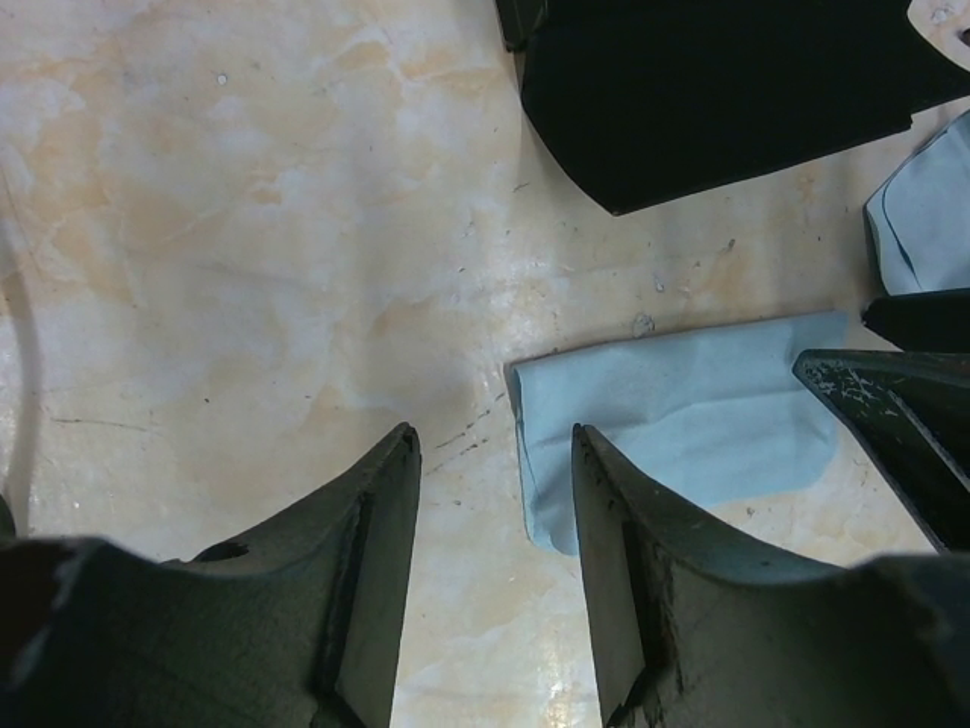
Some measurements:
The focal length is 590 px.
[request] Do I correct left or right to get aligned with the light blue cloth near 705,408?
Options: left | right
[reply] right
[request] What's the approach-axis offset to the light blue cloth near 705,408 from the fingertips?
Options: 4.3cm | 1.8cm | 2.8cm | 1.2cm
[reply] 4.3cm
